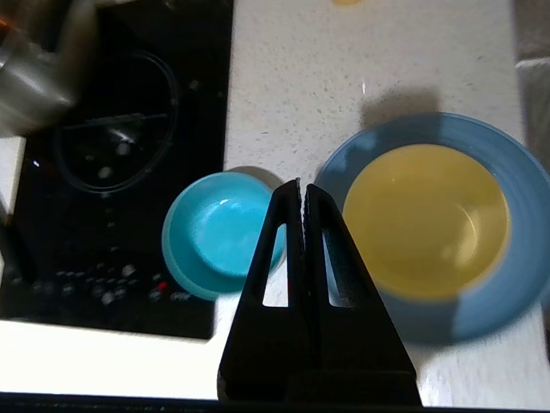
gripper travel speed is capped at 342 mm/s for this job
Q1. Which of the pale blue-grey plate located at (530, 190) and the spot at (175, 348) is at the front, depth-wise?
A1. the pale blue-grey plate located at (530, 190)

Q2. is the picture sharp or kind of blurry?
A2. a bit blurry, especially near the edges

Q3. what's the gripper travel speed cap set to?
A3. 342 mm/s

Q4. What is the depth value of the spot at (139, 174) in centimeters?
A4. 42.1 centimeters

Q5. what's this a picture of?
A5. a black gripper pointing down over a kitchen counter with colourful dishes next to a black cooktop.

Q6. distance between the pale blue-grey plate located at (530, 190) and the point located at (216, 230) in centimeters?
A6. 27.8 centimeters

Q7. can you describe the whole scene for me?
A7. a black two-fingered gripper reaches over a pale speckled countertop. a small turquoise bowl sits to its left by a black cooktop, and a yellow round dish rests in a larger blue one on the right. a blurry shiny metal object is in the top left corner.

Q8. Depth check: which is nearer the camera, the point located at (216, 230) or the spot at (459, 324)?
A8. the spot at (459, 324)

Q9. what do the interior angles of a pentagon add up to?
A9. they add up to 540 degrees.

